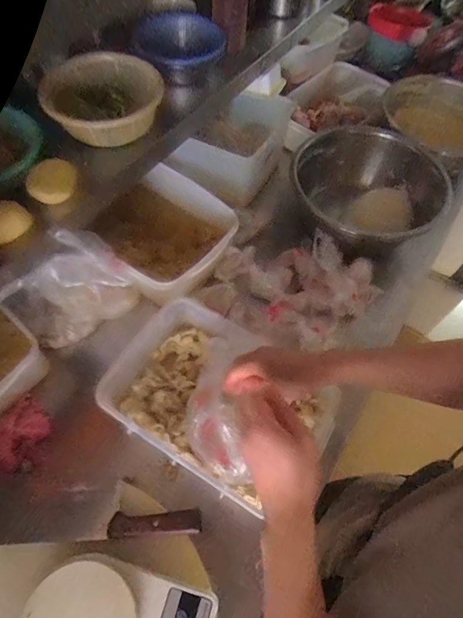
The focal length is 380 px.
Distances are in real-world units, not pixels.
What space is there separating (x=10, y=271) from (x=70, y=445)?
0.937 ft

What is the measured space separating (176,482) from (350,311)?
0.430 meters

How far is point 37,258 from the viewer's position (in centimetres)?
53.4

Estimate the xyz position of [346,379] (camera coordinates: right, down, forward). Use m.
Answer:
(0.139, 0.086, 0.466)

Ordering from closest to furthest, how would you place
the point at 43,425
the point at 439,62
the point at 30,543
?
the point at 30,543
the point at 43,425
the point at 439,62

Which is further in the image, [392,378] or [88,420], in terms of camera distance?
[88,420]

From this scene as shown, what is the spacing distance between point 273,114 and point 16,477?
861 millimetres

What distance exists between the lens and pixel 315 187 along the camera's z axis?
912 mm

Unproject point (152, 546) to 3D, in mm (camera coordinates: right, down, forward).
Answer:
(-102, 305, 494)

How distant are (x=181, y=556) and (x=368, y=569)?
259 mm

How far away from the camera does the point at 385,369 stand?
1.459ft

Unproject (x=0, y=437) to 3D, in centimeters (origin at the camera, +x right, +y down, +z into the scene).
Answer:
(-35.2, 19.6, 58.5)

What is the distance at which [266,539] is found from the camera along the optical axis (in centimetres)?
36.3

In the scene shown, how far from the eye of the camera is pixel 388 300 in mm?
788

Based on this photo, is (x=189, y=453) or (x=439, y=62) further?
(x=439, y=62)

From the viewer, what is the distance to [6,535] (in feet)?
1.683

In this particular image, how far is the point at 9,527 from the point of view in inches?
20.43

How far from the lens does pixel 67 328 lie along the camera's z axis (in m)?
0.666

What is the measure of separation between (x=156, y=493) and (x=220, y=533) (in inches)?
4.68

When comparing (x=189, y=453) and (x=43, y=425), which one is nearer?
(x=189, y=453)

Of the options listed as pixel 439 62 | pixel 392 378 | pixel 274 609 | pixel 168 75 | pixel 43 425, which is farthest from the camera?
pixel 439 62

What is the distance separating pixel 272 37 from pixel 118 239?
57.3cm

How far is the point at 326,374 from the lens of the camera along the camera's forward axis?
0.466 meters
